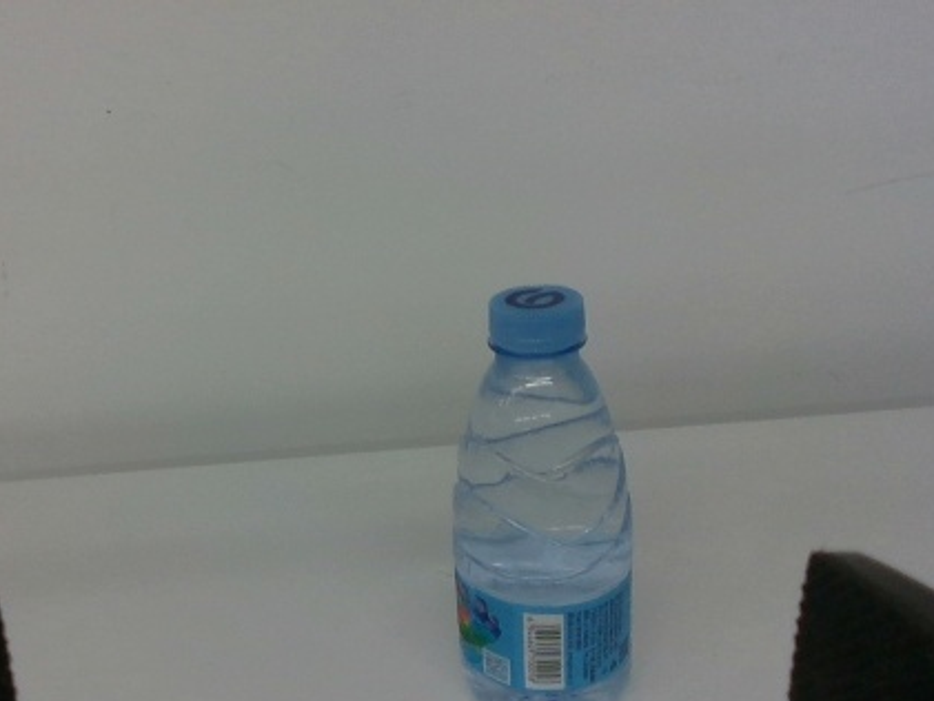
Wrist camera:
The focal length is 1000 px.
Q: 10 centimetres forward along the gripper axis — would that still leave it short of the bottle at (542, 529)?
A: Yes
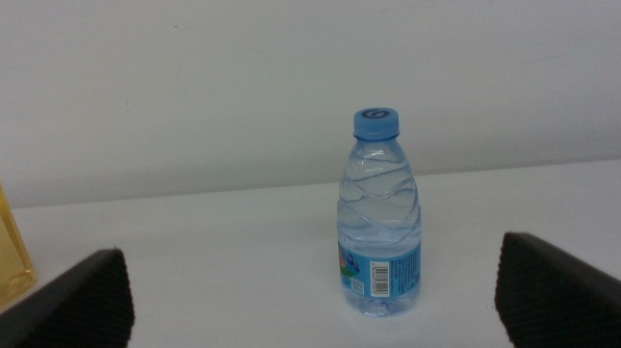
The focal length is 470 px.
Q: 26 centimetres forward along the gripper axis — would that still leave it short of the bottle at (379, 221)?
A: No
